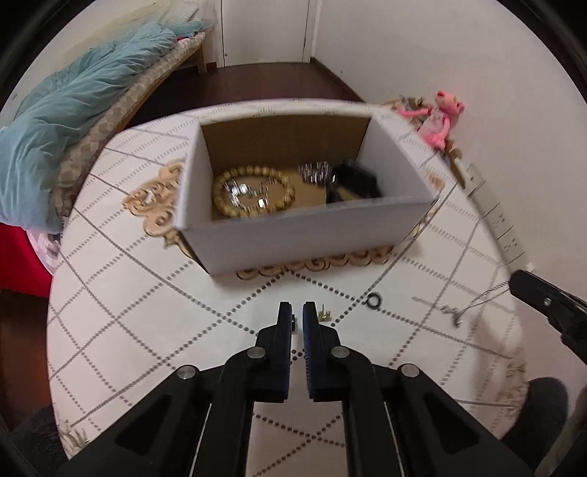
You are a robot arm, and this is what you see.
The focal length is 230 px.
Say the depth of the surface at (386, 70). -> about 32.7 inches
the depth at the small pendant at (455, 312)? -> about 6.9 inches
Depth estimate for the round table at (147, 294), please. -> about 6.4 inches
Please report the distance between the lens and the surface at (323, 131). -> about 8.1 inches
Please compute the straight-line distance between the surface at (461, 339) and the small pendant at (455, 312). -> about 1.1 inches
